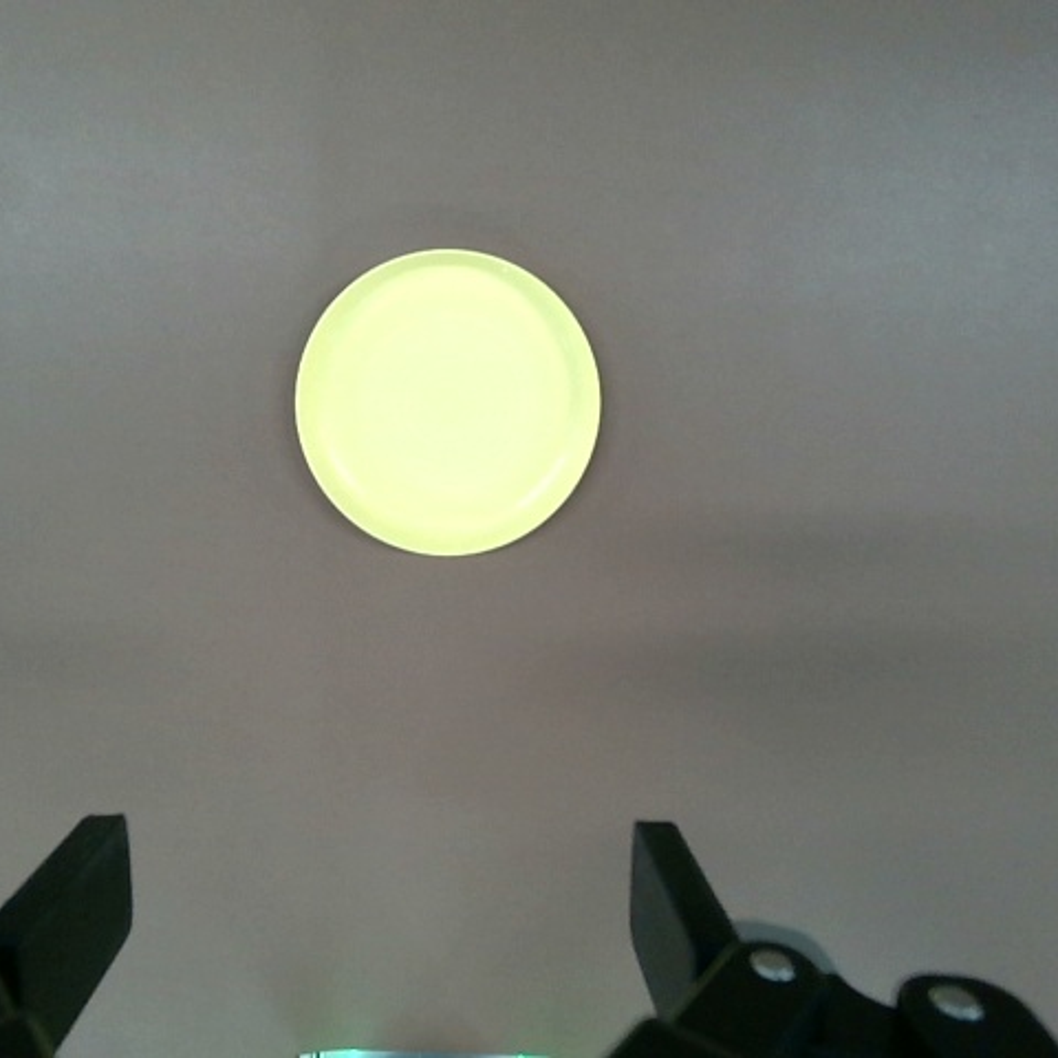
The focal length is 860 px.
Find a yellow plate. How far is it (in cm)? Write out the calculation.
Pixel: (450, 402)
Edge pixels: (296, 403), (602, 403)
Span in pixels = 602 - 296 = 306 px
Physical span ~ 18.7 cm
Distance from the camera = focal length * physical span / span in pixels = 860 * 18.7 / 306 = 52.6 cm
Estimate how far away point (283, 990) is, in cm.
63.0
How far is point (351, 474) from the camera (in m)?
0.539
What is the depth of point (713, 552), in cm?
55.3
